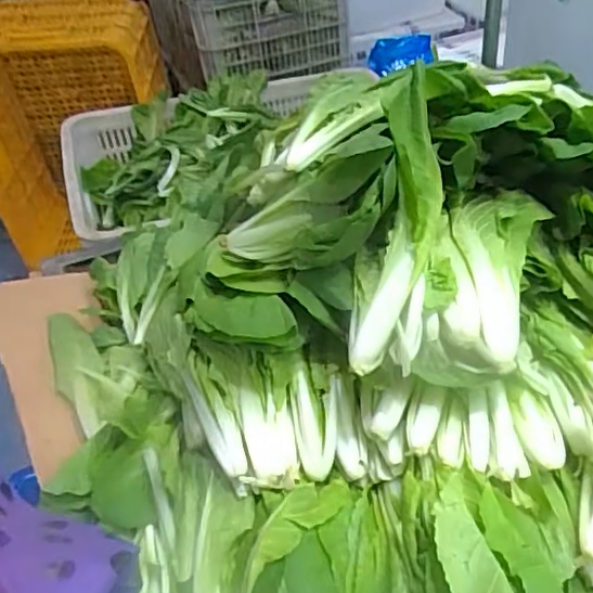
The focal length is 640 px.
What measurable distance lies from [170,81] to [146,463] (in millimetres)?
1567

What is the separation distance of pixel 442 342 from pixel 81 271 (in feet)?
1.465

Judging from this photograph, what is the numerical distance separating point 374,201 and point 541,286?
0.152 m

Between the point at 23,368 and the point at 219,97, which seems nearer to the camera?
the point at 23,368

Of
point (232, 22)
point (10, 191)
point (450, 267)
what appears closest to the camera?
point (450, 267)

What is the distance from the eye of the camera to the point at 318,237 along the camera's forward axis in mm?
414

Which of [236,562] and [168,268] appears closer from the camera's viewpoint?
[236,562]

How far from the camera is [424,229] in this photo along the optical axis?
0.404m

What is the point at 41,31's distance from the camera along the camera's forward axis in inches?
56.03

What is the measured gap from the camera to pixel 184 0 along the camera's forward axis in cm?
139.5

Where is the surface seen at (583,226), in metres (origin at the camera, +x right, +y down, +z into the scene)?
(0.211, -0.052, 0.440)

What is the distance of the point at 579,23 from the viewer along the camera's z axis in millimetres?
1034

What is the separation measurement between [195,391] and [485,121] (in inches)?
11.01

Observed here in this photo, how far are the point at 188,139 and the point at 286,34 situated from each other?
0.554 meters

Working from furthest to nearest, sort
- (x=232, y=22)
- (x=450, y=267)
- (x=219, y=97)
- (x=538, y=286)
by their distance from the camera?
1. (x=232, y=22)
2. (x=219, y=97)
3. (x=538, y=286)
4. (x=450, y=267)

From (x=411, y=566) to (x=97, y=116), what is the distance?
103.3 cm

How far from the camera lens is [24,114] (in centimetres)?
168.7

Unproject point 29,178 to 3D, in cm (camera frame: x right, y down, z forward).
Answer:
(-60.1, -27.2, 158.2)

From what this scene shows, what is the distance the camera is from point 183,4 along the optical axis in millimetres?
1417

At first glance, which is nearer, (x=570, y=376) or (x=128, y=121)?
(x=570, y=376)

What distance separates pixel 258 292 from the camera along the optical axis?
0.448 m

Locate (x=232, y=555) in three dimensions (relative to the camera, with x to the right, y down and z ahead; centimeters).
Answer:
(-3.9, 16.6, 41.7)

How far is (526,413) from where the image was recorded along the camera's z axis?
1.344ft
